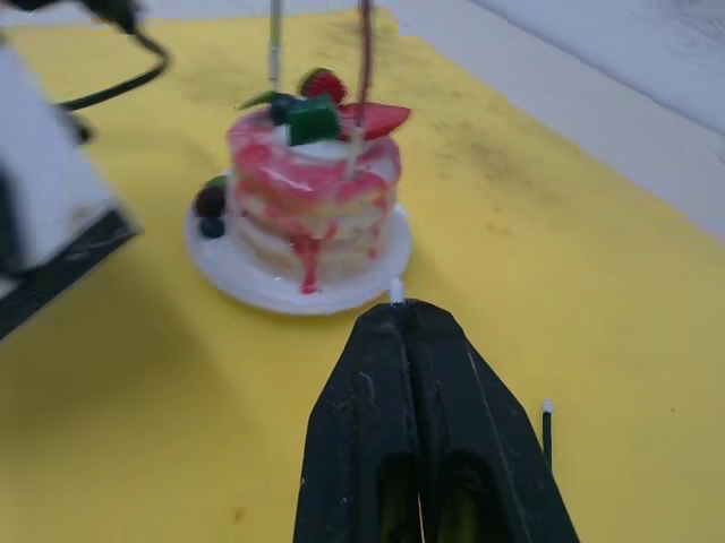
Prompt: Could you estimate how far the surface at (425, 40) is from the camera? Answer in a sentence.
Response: Along the camera's viewing axis, the surface at (425, 40) is 57 centimetres out.

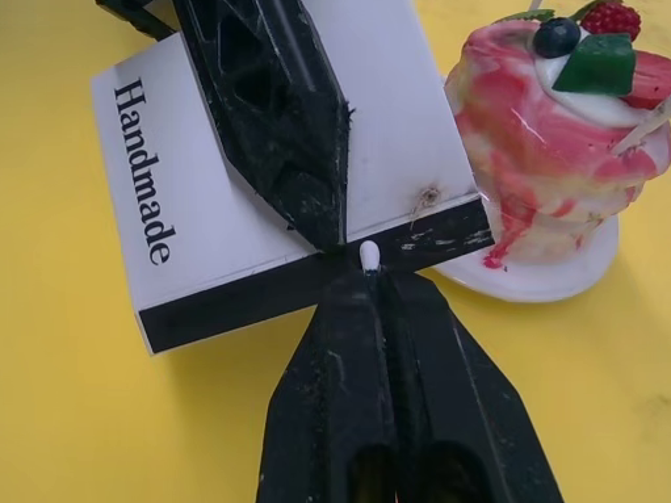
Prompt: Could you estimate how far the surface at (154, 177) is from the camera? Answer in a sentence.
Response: Along the camera's viewing axis, the surface at (154, 177) is 12 centimetres out.

